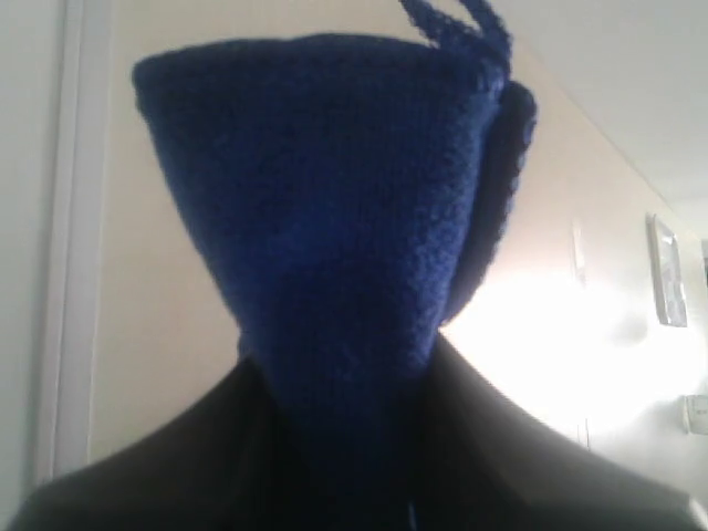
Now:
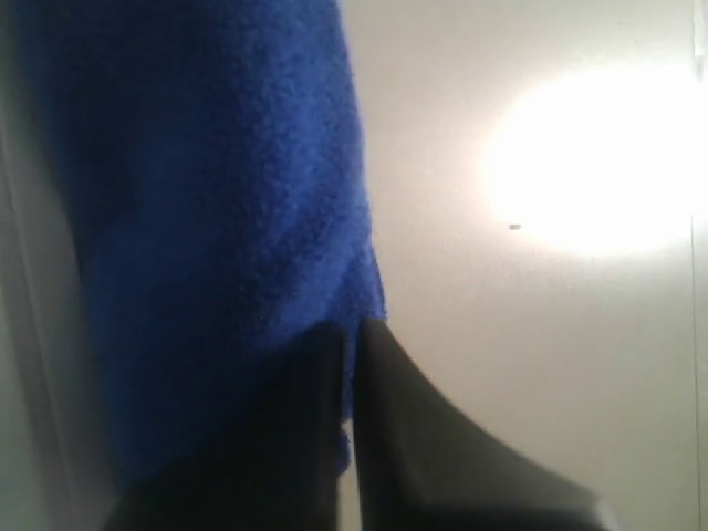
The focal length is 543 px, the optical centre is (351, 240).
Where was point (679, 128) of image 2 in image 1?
[572, 328]
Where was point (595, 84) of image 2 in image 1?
[496, 282]
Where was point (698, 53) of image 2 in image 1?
[586, 269]
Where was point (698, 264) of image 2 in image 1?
[597, 453]
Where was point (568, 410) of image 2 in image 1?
out of view
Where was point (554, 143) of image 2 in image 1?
[462, 323]
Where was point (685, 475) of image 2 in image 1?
out of view
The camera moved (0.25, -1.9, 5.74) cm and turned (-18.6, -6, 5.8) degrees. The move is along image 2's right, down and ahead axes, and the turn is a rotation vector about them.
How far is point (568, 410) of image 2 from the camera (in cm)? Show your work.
Same point in image 1: out of view, so can't triangulate
Depth by eye: about 29.5 cm
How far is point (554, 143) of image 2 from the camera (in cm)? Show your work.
Same point in image 1: (462, 323)
Lens distortion: small
Without the rotation = (462, 323) rotated by (18.6, 6, -5.8) degrees = (523, 130)
Parallax in x = 523 - 554 = -31 px
Pixels from centre = 523 - 351 = 172 px
Depth = (focal length * move right - pixels from centre * move ahead) / parallax = (543 * 0.25 - 172 * 5.74) / (-31) = (135.75 - 987.28) / (-31) = -851.53 / (-31) = 27.5 cm
